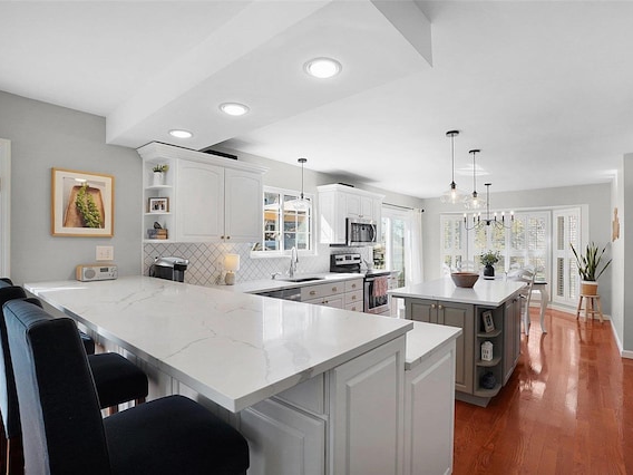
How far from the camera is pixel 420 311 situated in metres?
3.02

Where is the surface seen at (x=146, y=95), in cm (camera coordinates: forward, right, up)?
(240, -115, 96)

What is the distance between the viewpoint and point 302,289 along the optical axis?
3.94 m

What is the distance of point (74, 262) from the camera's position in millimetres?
2776

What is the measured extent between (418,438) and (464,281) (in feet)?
7.43

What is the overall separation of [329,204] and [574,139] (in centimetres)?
295

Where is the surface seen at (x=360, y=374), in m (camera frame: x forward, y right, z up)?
(1.07, 0.14, -0.42)

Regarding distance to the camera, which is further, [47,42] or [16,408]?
[47,42]

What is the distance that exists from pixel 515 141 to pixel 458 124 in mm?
937

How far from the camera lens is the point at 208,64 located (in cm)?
181

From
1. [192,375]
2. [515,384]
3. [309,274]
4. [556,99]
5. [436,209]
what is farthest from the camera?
[436,209]

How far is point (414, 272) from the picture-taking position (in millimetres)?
7595

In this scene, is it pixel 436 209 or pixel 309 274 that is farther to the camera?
pixel 436 209

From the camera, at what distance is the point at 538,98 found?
8.15 feet

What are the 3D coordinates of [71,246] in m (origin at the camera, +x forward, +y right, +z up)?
(2.77, -1.88, -0.07)

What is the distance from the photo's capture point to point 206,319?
4.68ft

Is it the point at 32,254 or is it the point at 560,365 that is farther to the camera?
the point at 560,365

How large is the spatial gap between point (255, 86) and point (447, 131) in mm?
2052

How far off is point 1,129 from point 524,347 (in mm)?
5478

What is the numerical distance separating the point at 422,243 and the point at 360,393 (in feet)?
24.2

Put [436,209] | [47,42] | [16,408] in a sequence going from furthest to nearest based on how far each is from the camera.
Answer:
[436,209]
[47,42]
[16,408]

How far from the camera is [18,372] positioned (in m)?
0.83

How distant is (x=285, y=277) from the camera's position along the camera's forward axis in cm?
450
